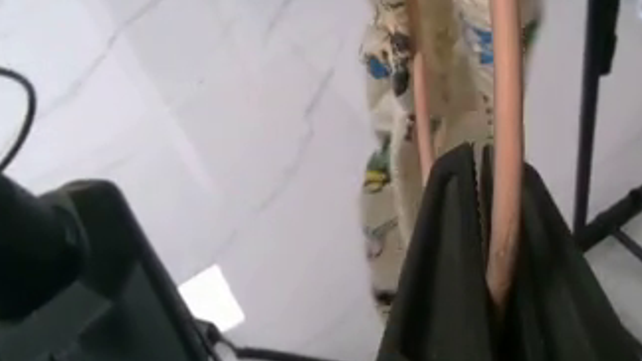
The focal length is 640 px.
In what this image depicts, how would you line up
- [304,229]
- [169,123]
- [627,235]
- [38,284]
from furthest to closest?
[169,123]
[304,229]
[627,235]
[38,284]

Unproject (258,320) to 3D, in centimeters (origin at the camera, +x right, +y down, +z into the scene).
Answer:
(-11.7, 27.6, 129.6)

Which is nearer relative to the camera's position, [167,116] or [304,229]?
[304,229]

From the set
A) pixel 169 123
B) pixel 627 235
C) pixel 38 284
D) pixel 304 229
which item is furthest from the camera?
pixel 169 123

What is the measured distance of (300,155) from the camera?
1535 mm

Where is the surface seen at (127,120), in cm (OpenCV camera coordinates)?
(-49.3, -15.7, 177.1)

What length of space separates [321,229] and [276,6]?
0.82m

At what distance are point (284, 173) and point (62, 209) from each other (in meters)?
1.01

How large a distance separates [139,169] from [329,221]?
53.4 centimetres

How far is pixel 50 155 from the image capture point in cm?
176.6

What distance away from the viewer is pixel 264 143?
5.214ft

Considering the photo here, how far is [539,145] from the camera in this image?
137.4 cm

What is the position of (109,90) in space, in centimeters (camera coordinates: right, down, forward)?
(-56.6, -24.6, 186.8)

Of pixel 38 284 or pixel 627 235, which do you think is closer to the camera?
pixel 38 284

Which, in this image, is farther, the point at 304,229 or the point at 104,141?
the point at 104,141

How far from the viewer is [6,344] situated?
1.549 ft

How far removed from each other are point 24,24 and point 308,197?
1.28m

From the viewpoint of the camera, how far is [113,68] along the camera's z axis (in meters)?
1.93

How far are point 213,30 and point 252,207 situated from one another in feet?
2.24

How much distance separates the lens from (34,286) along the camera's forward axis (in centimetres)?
46.6

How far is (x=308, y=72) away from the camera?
171.2 cm

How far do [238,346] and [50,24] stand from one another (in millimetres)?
1370

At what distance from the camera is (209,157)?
5.285 ft
